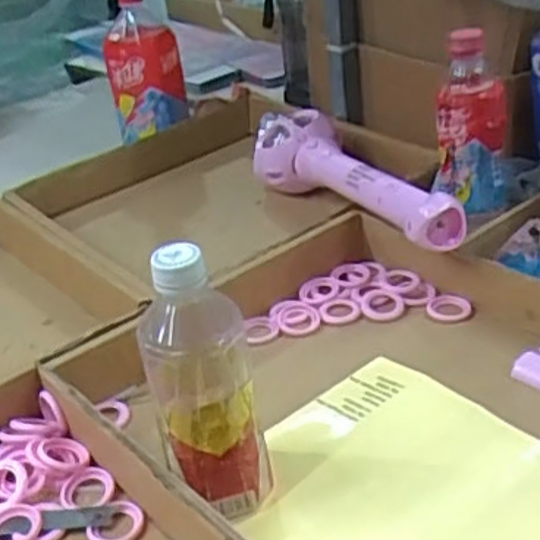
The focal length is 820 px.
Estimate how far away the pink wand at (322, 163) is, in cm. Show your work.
Edges: (256, 135), (466, 217)
Actual span ≈ 23.1 cm
Span in pixels = sqrt((466 - 256)^2 + (217 - 135)^2) = 225 px
Depth = focal length * actual span / span in pixels = 820 * 23.1 / 225 = 84.2 cm
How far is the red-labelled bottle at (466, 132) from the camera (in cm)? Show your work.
Edges: (473, 27), (470, 214)
Actual span ≈ 17.6 cm
Span in pixels = sqrt((473 - 470)^2 + (214 - 27)^2) = 187 px
Depth = focal length * actual span / span in pixels = 820 * 17.6 / 187 = 77.2 cm
